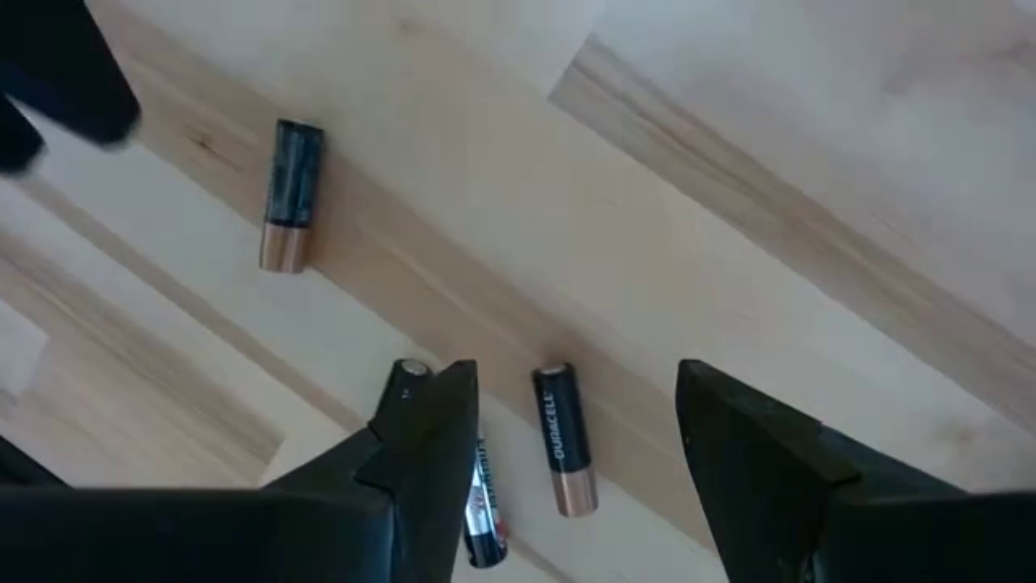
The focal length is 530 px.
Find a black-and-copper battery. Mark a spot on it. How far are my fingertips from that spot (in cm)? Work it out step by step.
Where the fingertips would meet: pixel (575, 388), depth ≈ 10.9 cm
Black-and-copper battery: pixel (300, 138), depth ≈ 16.7 cm
Forward = object depth - fingertip depth = 16.7 - 10.9 = 5.8 cm
Right of the fingertips ≈ -8.1 cm
Down from the fingertips ≈ -6.9 cm
Distance = √(forward² + right² + down²) = √(5.8² + (-8.1)² + (-6.9)²) = 12.1 cm
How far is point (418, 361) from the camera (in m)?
0.182
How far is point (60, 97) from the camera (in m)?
0.095
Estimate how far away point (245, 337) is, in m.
0.191
